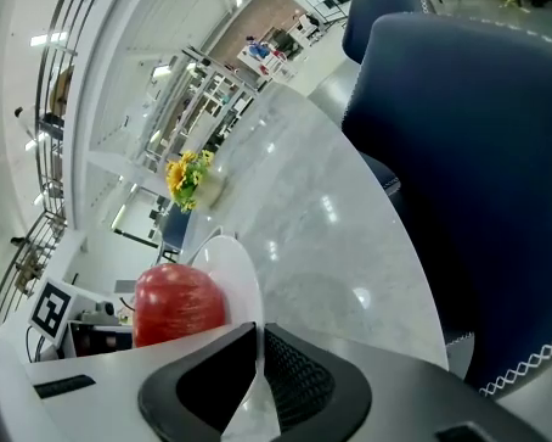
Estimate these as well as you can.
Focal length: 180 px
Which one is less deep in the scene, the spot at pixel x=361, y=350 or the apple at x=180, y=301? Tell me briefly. The spot at pixel x=361, y=350 is the nearer one.
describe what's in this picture A gripper's-eye view of a shiny grey-white table with an apple by a white plate, a vase of yellow flowers, dark blue chairs alongside, and a bright open workspace with railings behind.
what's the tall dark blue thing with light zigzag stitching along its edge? a chair
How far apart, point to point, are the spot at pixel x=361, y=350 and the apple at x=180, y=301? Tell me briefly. Approximately 12 centimeters.
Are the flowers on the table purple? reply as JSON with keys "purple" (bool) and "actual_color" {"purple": false, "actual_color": "yellow"}
